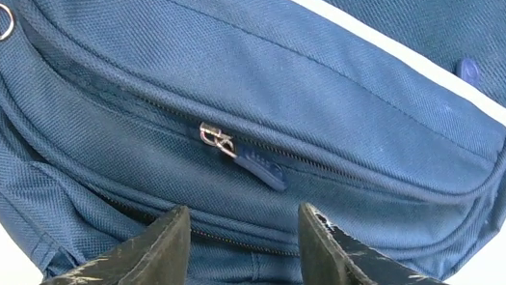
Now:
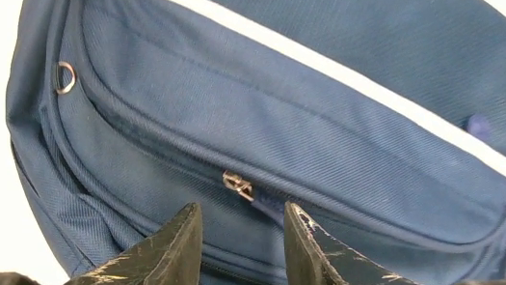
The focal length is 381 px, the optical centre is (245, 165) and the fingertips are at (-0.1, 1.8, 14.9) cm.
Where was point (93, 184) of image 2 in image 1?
[47, 147]
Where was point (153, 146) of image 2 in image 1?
[116, 100]
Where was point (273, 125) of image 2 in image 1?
[255, 68]
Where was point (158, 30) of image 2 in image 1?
out of view
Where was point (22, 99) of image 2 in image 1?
out of view
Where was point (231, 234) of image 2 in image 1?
[211, 194]
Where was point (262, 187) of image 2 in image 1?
[245, 139]
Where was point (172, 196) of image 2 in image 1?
[141, 158]
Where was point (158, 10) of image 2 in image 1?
out of view
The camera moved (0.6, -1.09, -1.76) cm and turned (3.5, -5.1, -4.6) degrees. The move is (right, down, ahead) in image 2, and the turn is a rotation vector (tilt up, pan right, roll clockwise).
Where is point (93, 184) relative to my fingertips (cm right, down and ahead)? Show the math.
In image 1: (47, 147)
Lens distortion: small
Without the rotation = (47, 147) rotated by (-3.5, 5.1, 4.6) degrees = (90, 157)
Disparity in y = 157 - 184 = -27 px
Pixels from centre = 157 - 165 = -8 px
Depth = (focal length * move down - pixels from centre * move ahead) / disparity = (381 * (-1.09) - (-8) * (-1.76)) / (-27) = (-415.29 - 14.08) / (-27) = -429.37 / (-27) = 15.9 cm
Right of the camera = (x - centre x) * depth / focal length = (93 - 245) * 15.9 / 381 = -6.3 cm
Down from the camera = (y - centre y) * depth / focal length = (184 - 165) * 15.9 / 381 = 0.8 cm
From the fingertips = (right, down, depth) - fingertips = (-6.3, 0.8, 15.9) - (-0.1, 1.8, 14.9) = (-6.2, -1.0, 1.0) cm
Between the fingers? no
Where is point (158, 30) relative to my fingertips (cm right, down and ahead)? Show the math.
In image 1: out of view, so can't triangulate
Depth ≈ 14.7 cm
Right of the camera = (x - centre x) * depth / focal length = (158 - 245) * 14.7 / 381 = -3.4 cm
Down from the camera = (y - centre y) * depth / focal length = (30 - 165) * 14.7 / 381 = -5.2 cm
From the fingertips = (right, down, depth) - fingertips = (-3.4, -5.2, 14.7) - (-0.1, 1.8, 14.9) = (-3.3, -7.0, -0.2) cm
Between the fingers? no
